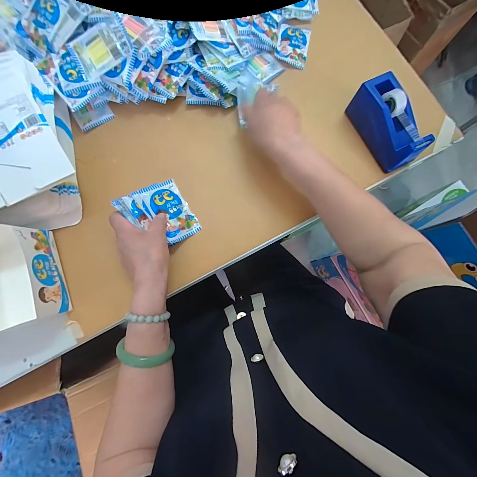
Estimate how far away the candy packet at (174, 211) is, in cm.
38.7
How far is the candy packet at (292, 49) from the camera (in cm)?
46.8
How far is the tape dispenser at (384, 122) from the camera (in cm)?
40.1
